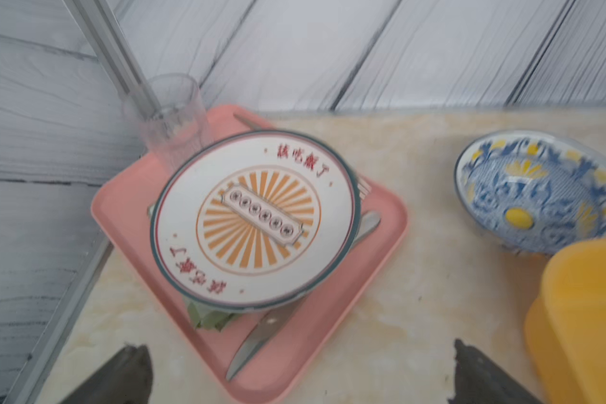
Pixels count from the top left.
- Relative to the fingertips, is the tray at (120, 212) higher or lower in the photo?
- In the photo, the tray at (120, 212) appears higher than the fingertips.
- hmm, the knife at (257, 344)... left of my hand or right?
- Easy: left.
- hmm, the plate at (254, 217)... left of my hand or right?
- Easy: left.
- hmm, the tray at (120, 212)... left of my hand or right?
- Easy: left.
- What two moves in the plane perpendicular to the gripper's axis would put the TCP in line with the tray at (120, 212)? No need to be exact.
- The in-plane displacement from the gripper axis to the tray at (120, 212) amounts to 18 cm left and 11 cm down.
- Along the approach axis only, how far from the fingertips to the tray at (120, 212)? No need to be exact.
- It's 23 cm.
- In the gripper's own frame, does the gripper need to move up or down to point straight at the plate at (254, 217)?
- In the gripper's frame, pointing straight at the plate at (254, 217) requires the gripper to move down.
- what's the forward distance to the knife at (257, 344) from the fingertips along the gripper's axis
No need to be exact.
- 10 cm in the pointing direction.
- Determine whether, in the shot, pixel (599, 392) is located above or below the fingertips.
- Pixel (599, 392) appears below the fingertips in the shot.
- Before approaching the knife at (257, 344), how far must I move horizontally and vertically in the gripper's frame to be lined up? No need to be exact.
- Move the gripper 2 cm left and 14 cm down.
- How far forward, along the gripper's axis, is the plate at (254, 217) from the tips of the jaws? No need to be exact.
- About 19 cm.
